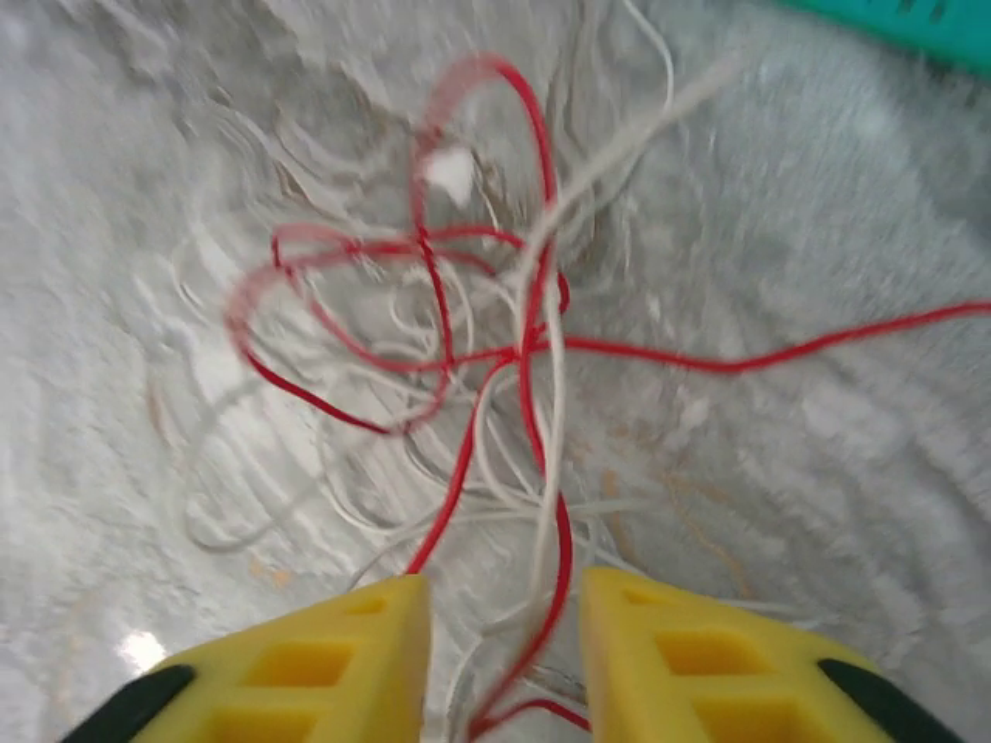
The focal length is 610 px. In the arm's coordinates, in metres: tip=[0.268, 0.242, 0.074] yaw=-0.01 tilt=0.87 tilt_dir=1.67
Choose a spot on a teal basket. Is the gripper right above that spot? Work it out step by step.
Teal basket: pixel (948, 30)
Going straight down, the gripper lands at: (533, 615)
Error right in the picture ≈ 0.124 m
Error up in the picture ≈ 0.148 m
Picture right, in the arm's axes = (cos(yaw), sin(yaw)) = (cos(-0.01), sin(-0.01)) = (1.000, -0.010)
Picture up, in the arm's axes = (-sin(yaw), cos(yaw)) = (0.010, 1.000)
Move = error right · picture right + error up · picture up = 0.124 · (1.000, -0.010) + 0.148 · (0.010, 1.000) = (0.125, 0.147) m
Goal = tip + move = (0.268, 0.242) + (0.125, 0.147) = (0.393, 0.389) m
Length of the move = √(0.125² + 0.147²) = 0.193 m
Lined up (within 0.02 m)? 0.193 ≥ 0.02, so no
